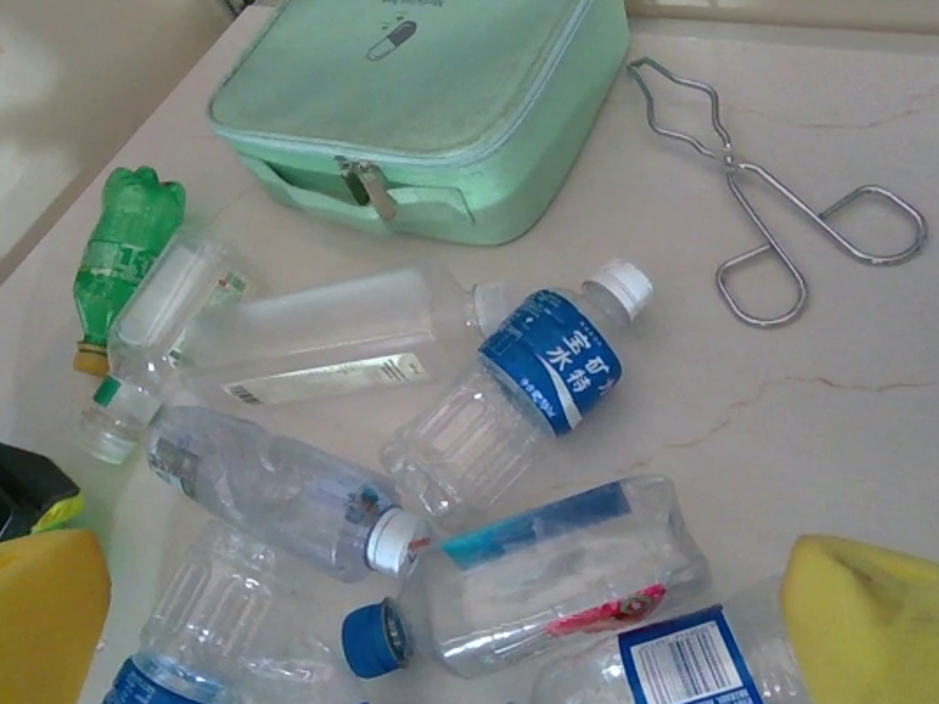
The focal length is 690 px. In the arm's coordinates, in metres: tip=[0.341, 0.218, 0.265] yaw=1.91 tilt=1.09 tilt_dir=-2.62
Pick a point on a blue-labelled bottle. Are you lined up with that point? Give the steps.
Blue-labelled bottle: pixel (535, 365)
Where the gripper would land if lowered straight down: (622, 702)
Offset right in the image ≈ -0.019 m
Offset up in the image ≈ 0.140 m
Image right, in the arm's axes = (cos(yaw), sin(yaw)) = (cos(1.91), sin(1.91)) = (-0.333, 0.943)
Image up, in the arm's axes = (-sin(yaw), cos(yaw)) = (-0.943, -0.333)
Move = offset right × image right + offset up × image up = -0.019 × (-0.333, 0.943) + 0.140 × (-0.943, -0.333) = (-0.126, -0.065) m
Goal = tip + move = (0.341, 0.218) + (-0.126, -0.065) = (0.215, 0.153) m
Distance to move = √((-0.126)² + (-0.065)²) = 0.142 m
Lined up (within 0.02 m)? 0.142 ≥ 0.02, so no
